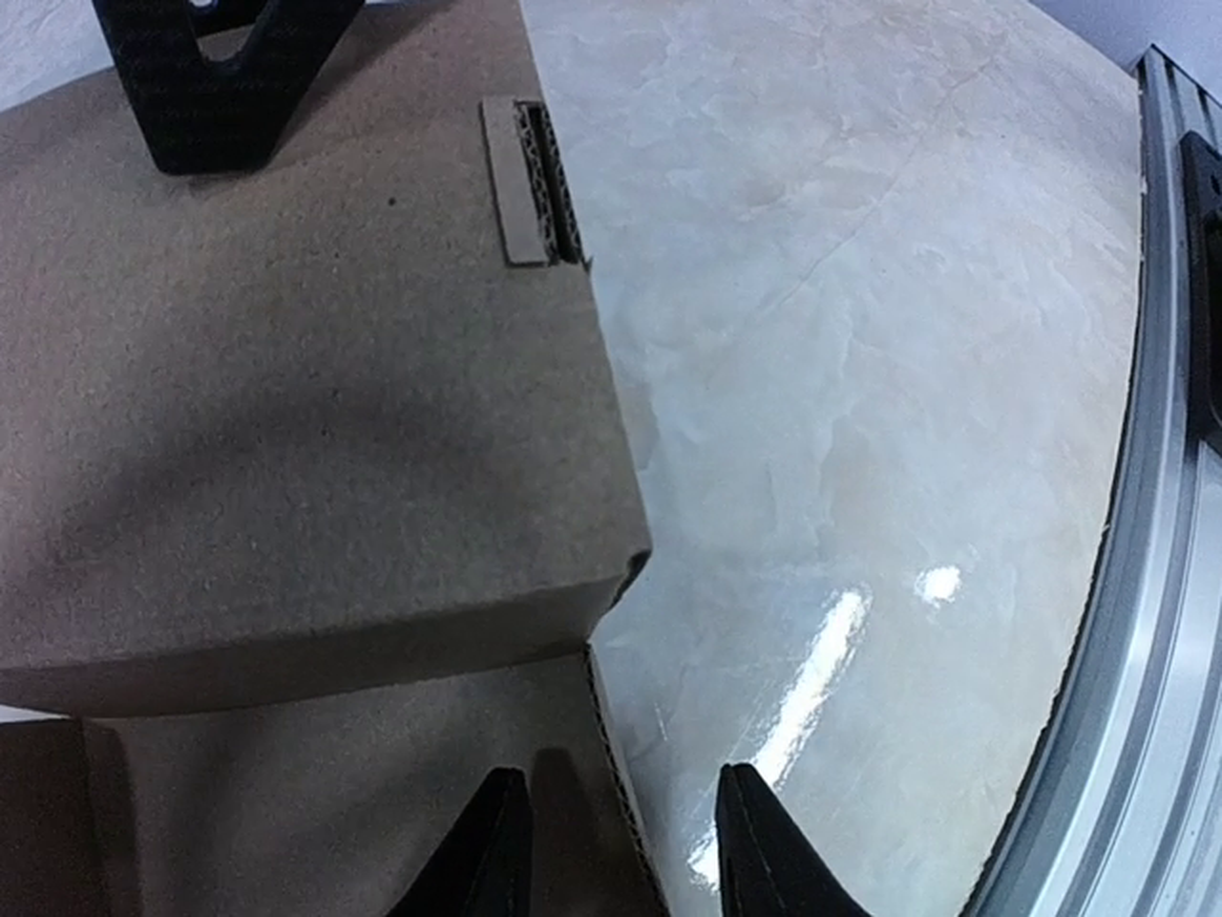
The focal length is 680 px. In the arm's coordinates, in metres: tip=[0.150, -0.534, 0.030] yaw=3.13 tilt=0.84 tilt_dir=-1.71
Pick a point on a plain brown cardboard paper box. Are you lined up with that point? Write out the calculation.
Plain brown cardboard paper box: pixel (316, 457)
Going straight down, the gripper lands at: (606, 781)
Offset right in the image ≈ -0.036 m
Offset up in the image ≈ 0.038 m
Image right, in the arm's axes = (cos(yaw), sin(yaw)) = (cos(3.13), sin(3.13)) = (-1.000, 0.012)
Image up, in the arm's axes = (-sin(yaw), cos(yaw)) = (-0.012, -1.000)
Move = offset right · image right + offset up · image up = -0.036 · (-1.000, 0.012) + 0.038 · (-0.012, -1.000) = (0.036, -0.038) m
Target = tip + move = (0.150, -0.534) + (0.036, -0.038) = (0.186, -0.572) m
Distance to move = √(0.036² + (-0.038)²) = 0.052 m
Lined up (within 0.02 m)? 0.052 ≥ 0.02, so no
